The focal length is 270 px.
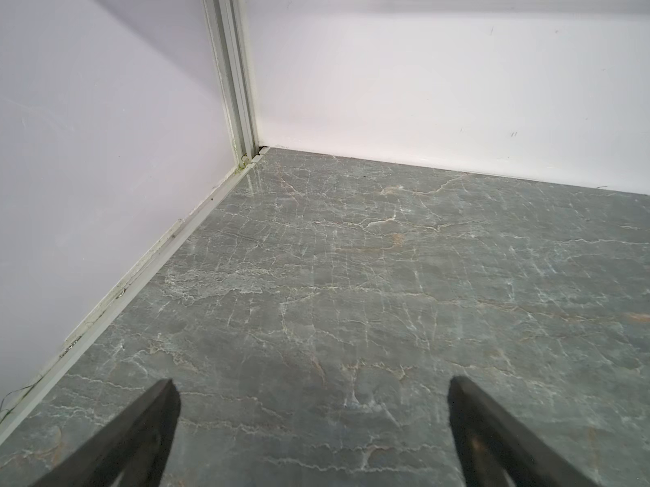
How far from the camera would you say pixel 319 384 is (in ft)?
0.630

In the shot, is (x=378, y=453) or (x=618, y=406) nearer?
(x=378, y=453)

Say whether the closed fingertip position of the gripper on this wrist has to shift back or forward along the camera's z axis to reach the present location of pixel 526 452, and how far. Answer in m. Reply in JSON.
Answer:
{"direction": "back", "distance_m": 0.029}

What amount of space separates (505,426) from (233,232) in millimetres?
280

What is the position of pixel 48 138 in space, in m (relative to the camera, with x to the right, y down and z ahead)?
(-0.233, -0.082, 0.213)

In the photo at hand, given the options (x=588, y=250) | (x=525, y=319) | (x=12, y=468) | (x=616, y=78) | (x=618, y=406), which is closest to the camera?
(x=12, y=468)

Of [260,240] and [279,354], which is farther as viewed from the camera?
[260,240]

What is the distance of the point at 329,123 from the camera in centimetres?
42.6

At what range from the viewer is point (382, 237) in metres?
0.299

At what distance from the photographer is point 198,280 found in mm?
255

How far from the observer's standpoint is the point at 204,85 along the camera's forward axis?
37.4 cm

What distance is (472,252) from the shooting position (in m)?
0.284

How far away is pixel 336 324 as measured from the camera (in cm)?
22.5

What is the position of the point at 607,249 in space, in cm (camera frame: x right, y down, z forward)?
(27.5, 0.5, 28.8)

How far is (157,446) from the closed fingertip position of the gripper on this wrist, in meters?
0.048

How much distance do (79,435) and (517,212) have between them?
0.436 m

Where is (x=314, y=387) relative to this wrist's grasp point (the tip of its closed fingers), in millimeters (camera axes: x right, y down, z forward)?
(0, 43, 96)

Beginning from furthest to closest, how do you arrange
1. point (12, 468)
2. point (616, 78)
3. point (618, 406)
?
1. point (616, 78)
2. point (618, 406)
3. point (12, 468)

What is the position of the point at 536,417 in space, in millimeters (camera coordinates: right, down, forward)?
(131, 102, 182)

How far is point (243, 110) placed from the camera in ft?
1.426

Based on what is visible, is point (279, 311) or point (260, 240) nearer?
point (279, 311)

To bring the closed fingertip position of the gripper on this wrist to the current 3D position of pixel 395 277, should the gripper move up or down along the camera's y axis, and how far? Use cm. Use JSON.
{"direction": "up", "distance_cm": 2.0}

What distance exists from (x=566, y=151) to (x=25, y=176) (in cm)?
57.4

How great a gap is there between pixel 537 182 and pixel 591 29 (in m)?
0.152

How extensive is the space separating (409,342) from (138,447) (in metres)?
0.184

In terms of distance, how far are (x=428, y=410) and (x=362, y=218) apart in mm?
190

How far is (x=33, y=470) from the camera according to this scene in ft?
0.499
